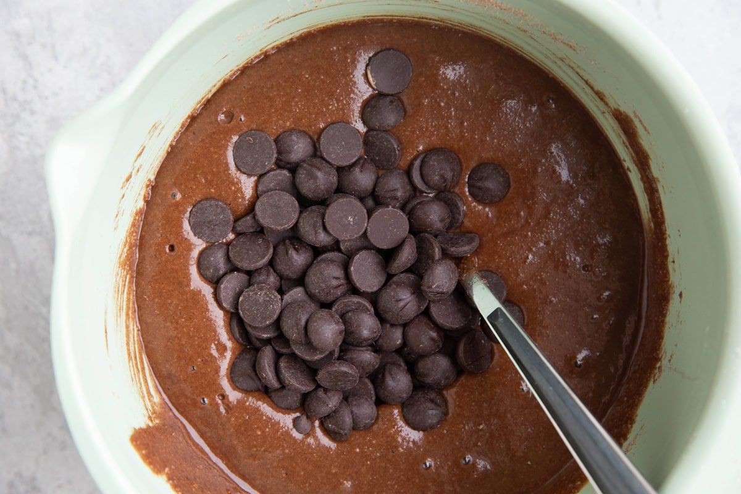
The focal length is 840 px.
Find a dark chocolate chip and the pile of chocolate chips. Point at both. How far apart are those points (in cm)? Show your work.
Dark chocolate chip: at (389, 71), depth: about 25.9 cm
Pile of chocolate chips: at (349, 268), depth: about 26.9 cm
Offset across the image: about 6.3 cm
Depth offset = 26.9 - 25.9 = 1.0 cm
Total distance = sqrt(offset across the image^2 + depth offset^2) = sqrt(6.3^2 + 1.0^2) = 6.4 cm
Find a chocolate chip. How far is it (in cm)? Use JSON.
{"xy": [401, 299], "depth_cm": 26.5}
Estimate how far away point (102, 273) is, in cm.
24.4
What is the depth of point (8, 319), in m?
0.287
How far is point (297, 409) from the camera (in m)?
0.269
